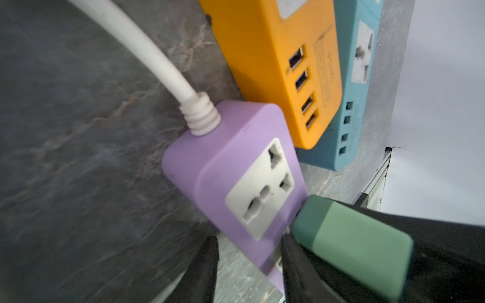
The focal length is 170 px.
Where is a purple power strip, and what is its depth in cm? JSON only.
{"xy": [206, 163], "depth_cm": 5.5}
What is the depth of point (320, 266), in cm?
8.2
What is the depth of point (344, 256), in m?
0.07
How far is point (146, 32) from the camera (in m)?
0.06
